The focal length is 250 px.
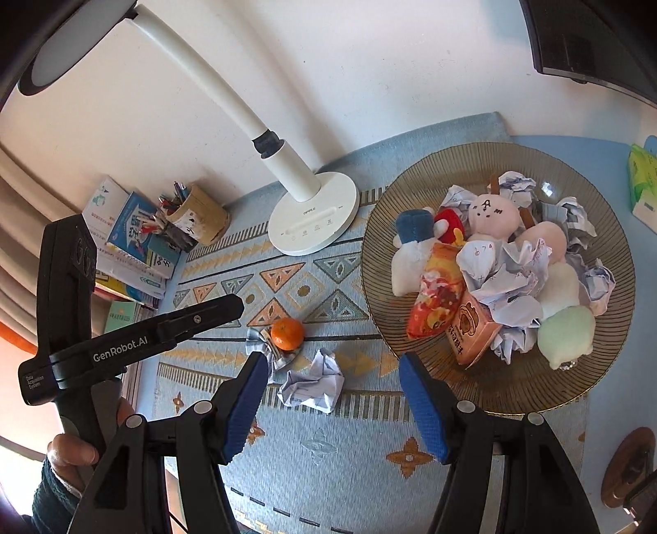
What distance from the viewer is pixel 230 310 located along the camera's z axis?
165 millimetres

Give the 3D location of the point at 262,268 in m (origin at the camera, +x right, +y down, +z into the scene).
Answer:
(-0.110, -0.037, 0.393)

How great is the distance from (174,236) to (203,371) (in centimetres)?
34.6

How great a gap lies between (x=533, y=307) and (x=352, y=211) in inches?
10.25

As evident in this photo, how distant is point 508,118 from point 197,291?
0.646 metres

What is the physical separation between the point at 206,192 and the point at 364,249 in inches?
17.32

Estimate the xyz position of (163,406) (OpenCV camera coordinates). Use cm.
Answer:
(-34.2, 23.4, 39.3)

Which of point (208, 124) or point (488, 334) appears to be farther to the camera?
point (208, 124)

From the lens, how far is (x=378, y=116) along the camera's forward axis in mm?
307

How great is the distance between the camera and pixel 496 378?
0.165 metres

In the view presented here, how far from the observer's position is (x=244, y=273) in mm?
411

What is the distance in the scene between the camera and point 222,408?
0.076m

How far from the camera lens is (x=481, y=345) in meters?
0.163

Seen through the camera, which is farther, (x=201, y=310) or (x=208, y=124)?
(x=208, y=124)

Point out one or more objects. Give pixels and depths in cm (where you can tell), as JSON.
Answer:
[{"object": "scrap", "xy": [263, 345], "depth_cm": 31.2}, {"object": "pen holder", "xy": [197, 217], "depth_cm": 43.9}, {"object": "white desk lamp", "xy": [313, 222], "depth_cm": 35.5}, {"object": "orange", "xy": [287, 334], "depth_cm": 28.5}, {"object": "brown ribbed plate", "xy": [621, 301]}]

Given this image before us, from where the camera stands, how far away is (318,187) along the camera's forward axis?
377 millimetres

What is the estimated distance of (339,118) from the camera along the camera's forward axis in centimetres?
31.9

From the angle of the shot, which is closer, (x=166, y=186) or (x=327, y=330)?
(x=327, y=330)
